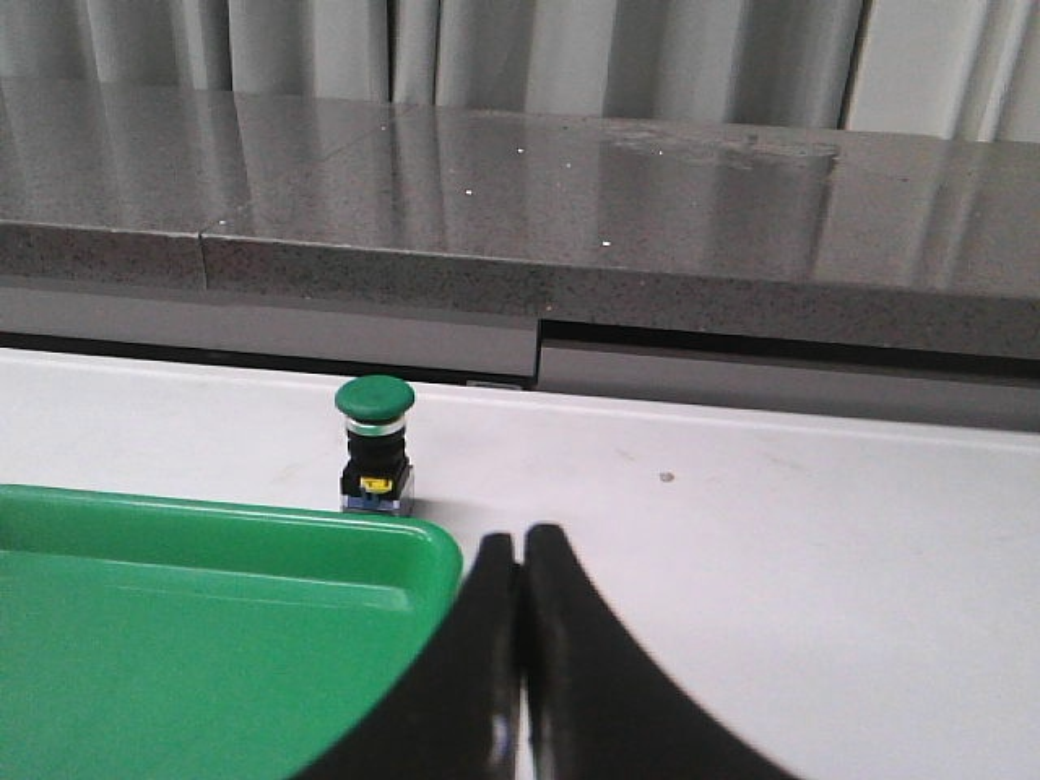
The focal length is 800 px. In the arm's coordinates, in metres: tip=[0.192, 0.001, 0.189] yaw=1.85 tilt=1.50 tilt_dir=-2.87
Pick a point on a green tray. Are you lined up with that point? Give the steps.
Green tray: pixel (186, 637)
Spot straight below the gripper: below the image
Gap right in the image ~ -0.134 m
Gap up in the image ~ 0.171 m
Image right, in the arm's axes = (cos(yaw), sin(yaw)) = (cos(1.85), sin(1.85)) = (-0.276, 0.961)
Image up, in the arm's axes = (-sin(yaw), cos(yaw)) = (-0.961, -0.276)
Move = gap right * image right + gap up * image up = -0.134 * (-0.276, 0.961) + 0.171 * (-0.961, -0.276) = (-0.127, -0.176) m
Target = tip + move = (0.192, 0.001) + (-0.127, -0.176) = (0.065, -0.175) m
Distance to move = sqrt((-0.127)**2 + (-0.176)**2) = 0.217 m
Lined up (within 0.02 m)? 0.217 >= 0.02, so no
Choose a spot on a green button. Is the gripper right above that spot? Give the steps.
Green button: pixel (369, 398)
Spot straight below the gripper: below the image
Gap right in the image ~ -0.069 m
Gap up in the image ~ 0.250 m
Image right, in the arm's axes = (cos(yaw), sin(yaw)) = (cos(1.85), sin(1.85)) = (-0.276, 0.961)
Image up, in the arm's axes = (-sin(yaw), cos(yaw)) = (-0.961, -0.276)
Move = gap right * image right + gap up * image up = -0.069 * (-0.276, 0.961) + 0.250 * (-0.961, -0.276) = (-0.221, -0.135) m
Target = tip + move = (0.192, 0.001) + (-0.221, -0.135) = (-0.029, -0.134) m
Distance to move = sqrt((-0.221)**2 + (-0.135)**2) = 0.259 m
Lined up (within 0.02 m)? 0.259 >= 0.02, so no
